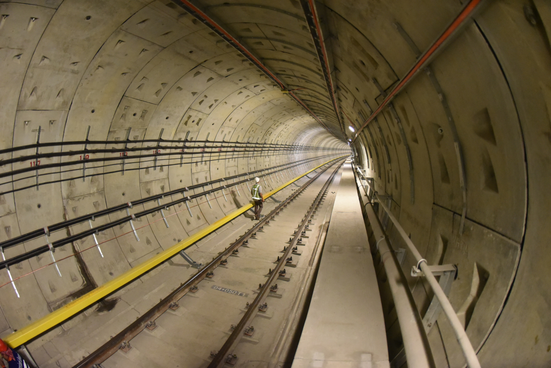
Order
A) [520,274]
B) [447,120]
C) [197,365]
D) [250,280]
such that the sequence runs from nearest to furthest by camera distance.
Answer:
[520,274], [447,120], [197,365], [250,280]

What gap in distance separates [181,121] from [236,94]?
96.3 inches

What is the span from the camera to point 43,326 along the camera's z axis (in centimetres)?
419

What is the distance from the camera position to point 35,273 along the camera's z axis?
464 centimetres

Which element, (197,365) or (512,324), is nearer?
(512,324)

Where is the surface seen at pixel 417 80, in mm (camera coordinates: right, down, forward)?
(1945, -1425, 3490)

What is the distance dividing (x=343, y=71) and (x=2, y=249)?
7.42 m

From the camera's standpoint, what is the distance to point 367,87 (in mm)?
5645

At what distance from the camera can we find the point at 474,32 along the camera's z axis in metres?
2.12

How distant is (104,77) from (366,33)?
4.81 m

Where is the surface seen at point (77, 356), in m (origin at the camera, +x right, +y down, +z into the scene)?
(-3.17, 2.76, 4.07)

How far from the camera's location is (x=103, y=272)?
18.8ft

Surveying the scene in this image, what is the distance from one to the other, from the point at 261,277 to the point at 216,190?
553 centimetres

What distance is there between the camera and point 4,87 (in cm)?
381

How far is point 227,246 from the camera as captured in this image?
802 cm

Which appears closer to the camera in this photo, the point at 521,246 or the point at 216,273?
the point at 521,246

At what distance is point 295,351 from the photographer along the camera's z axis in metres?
4.09

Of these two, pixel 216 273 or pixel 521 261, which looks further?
pixel 216 273

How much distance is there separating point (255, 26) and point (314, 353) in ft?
19.0

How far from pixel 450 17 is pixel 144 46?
507 centimetres

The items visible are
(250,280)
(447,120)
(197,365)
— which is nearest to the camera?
(447,120)

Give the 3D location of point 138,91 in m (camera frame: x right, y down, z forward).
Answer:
(-3.15, -2.14, 5.86)

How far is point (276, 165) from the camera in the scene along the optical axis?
20156 mm
